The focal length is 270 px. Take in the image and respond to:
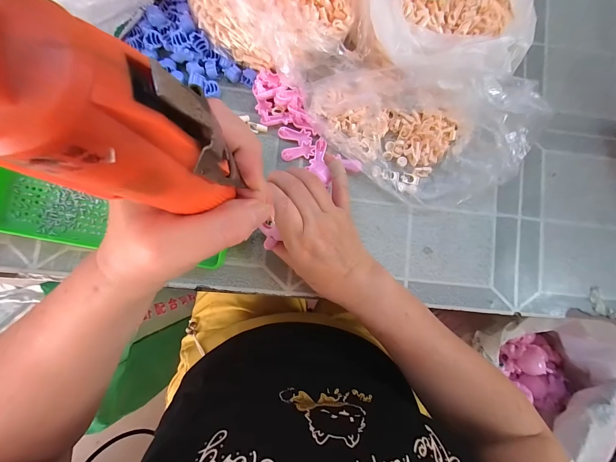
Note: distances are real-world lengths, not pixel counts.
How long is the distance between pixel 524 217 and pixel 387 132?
20.7 centimetres

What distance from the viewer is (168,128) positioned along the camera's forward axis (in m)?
0.07

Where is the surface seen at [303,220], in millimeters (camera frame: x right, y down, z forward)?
(-4, -10, 247)

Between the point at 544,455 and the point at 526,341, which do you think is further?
the point at 526,341

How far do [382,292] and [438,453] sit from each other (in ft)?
0.41

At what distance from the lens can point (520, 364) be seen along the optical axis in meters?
0.68

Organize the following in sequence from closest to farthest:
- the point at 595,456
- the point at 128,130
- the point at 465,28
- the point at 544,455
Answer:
the point at 128,130 → the point at 544,455 → the point at 465,28 → the point at 595,456

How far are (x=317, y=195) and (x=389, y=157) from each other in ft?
0.42

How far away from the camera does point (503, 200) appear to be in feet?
1.11

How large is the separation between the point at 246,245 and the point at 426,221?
0.22 meters

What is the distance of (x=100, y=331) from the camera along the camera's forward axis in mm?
177

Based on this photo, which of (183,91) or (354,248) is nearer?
(183,91)

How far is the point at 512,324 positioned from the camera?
587 millimetres

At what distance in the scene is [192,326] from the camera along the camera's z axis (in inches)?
16.25

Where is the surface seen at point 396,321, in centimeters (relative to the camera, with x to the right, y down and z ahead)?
(8.6, 8.8, 26.4)

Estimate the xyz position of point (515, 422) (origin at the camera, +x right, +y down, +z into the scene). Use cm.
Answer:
(19.1, 17.7, 25.0)

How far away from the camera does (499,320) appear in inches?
23.04

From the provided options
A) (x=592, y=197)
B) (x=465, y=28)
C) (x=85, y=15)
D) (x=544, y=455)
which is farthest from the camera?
(x=592, y=197)

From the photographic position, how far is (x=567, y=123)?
1.220 feet

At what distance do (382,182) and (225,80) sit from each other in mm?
228

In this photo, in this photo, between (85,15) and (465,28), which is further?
(465,28)

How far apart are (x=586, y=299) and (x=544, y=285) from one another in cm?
5.7

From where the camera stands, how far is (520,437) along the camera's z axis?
246 mm
